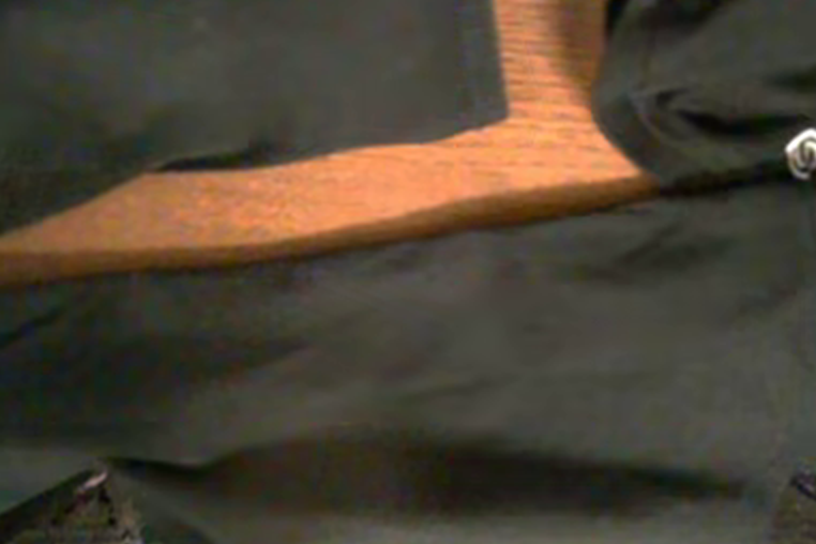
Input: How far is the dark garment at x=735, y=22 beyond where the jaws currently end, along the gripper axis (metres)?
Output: 0.137 m
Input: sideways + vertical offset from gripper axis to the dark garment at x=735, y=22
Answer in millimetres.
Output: right: 81 mm, up: 50 mm
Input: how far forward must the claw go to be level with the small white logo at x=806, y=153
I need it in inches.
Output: 6.3 in
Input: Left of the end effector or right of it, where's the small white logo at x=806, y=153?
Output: right
